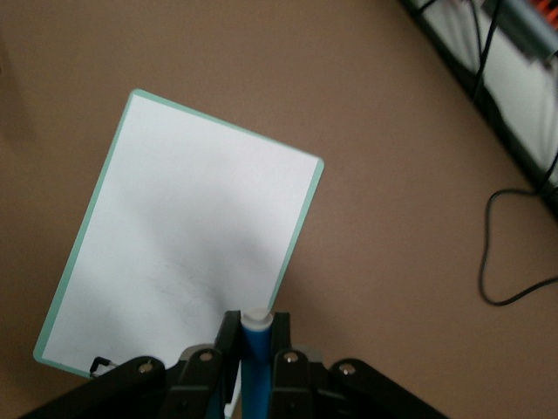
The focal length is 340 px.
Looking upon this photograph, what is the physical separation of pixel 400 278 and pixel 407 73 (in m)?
0.229

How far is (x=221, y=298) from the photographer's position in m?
0.364

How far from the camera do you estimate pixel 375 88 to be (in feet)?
1.225

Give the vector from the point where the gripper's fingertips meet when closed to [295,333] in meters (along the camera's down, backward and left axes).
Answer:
(0.074, -0.207, -0.026)

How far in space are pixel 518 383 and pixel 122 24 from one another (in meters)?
0.595

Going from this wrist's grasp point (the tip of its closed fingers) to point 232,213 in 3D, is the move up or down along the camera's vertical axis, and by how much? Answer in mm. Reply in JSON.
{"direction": "up", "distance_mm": 57}

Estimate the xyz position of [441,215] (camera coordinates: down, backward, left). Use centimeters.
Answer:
(0.5, -37.8, -18.1)

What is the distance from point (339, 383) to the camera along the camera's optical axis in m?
0.105

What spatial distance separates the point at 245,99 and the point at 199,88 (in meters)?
0.051

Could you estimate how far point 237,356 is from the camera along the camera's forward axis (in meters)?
0.145

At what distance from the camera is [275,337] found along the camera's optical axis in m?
0.135

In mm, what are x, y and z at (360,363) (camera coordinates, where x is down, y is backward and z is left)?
(51, -112, -27)

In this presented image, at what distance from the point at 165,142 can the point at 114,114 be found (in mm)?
62

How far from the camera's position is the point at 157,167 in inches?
14.20

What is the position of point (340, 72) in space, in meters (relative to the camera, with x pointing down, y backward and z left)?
(-0.154, -0.371, -0.066)

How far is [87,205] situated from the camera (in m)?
0.359

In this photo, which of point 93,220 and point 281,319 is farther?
point 93,220

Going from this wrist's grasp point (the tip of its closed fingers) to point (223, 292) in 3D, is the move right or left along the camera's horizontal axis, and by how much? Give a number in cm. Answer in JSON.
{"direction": "left", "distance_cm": 5.1}

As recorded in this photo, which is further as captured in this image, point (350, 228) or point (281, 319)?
point (350, 228)

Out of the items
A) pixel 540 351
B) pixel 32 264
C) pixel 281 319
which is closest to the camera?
pixel 281 319

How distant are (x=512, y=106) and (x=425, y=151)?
4.84 inches

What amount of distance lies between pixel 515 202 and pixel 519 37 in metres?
0.186

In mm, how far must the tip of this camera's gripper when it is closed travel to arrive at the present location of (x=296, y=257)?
208

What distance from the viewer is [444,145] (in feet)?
1.240

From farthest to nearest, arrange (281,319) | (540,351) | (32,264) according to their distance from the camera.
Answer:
(540,351), (32,264), (281,319)

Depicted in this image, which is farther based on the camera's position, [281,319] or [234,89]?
[234,89]

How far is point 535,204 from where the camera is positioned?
0.384m
